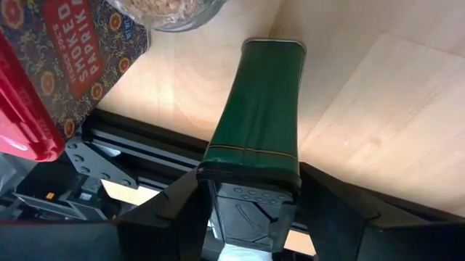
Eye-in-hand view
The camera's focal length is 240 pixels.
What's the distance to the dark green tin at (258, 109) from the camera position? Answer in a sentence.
I'd estimate 8.9 cm.
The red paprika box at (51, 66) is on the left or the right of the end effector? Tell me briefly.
Left, as far as I can tell.
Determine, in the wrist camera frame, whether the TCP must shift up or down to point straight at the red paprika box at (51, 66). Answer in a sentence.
Go up to aim at the red paprika box at (51, 66).
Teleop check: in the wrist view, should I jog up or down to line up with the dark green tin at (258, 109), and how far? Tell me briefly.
3.3 cm up in the tool frame.
